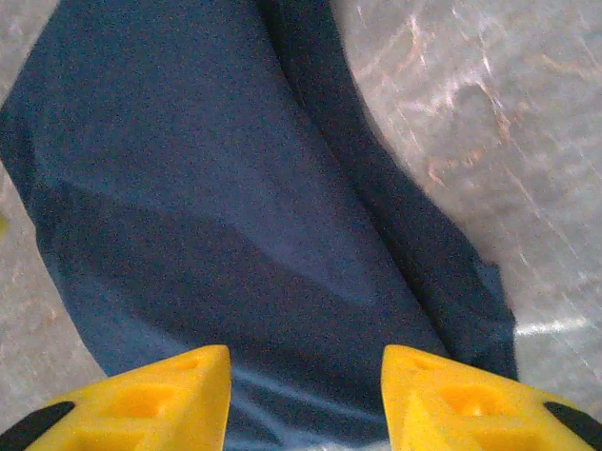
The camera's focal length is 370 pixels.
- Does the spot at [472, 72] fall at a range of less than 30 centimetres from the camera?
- yes
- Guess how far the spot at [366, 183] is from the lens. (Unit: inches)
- It's roughly 6.6 inches from the lens.
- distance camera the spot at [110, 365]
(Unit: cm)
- The camera is 23.8 centimetres from the spot at [110, 365].
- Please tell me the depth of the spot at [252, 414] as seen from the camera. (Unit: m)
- About 0.195 metres.
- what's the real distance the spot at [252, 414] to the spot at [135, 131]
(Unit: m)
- It's about 0.162 metres.
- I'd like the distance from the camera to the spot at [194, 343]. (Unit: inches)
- It's roughly 7.9 inches from the lens.
